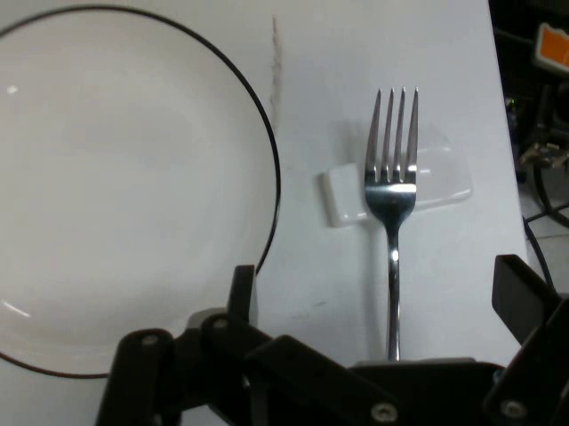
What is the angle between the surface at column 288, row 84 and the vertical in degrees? 90
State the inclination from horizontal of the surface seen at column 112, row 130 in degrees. 4
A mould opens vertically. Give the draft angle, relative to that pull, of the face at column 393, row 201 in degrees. 81
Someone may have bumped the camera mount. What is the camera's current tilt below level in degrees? 84
